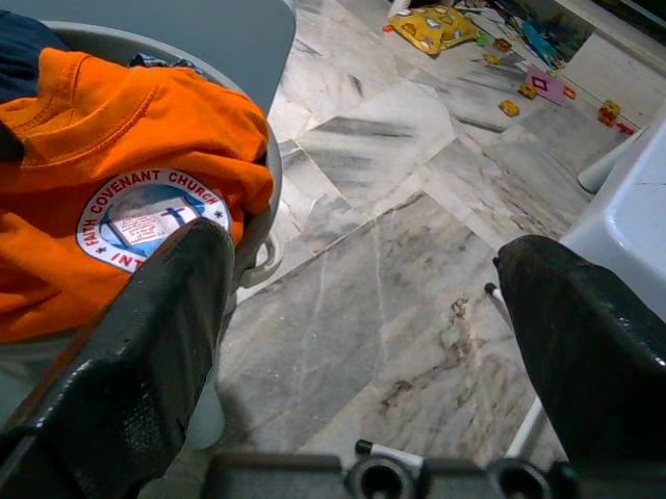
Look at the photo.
Distance to pixel (325, 227) exceeds distance to pixel (182, 237) by how much, in metres? Digits only. Answer: 0.976
Please determine whether pixel (57, 315) is closer to the camera than pixel (174, 452). Yes or no? Answer: No
Assess if pixel (145, 32) is at a larger distance from the camera than pixel (411, 406). Yes or no? Answer: No
What's the spatial distance between pixel (182, 237) and pixel (145, 32), in metres? Digits only. Answer: 0.438
Find the depth of pixel (459, 418). Give it in metres. Digits only. Answer: 0.876
Calculate the distance from pixel (174, 452) to pixel (325, 227). Give it in metres. Digits only. Answer: 0.990
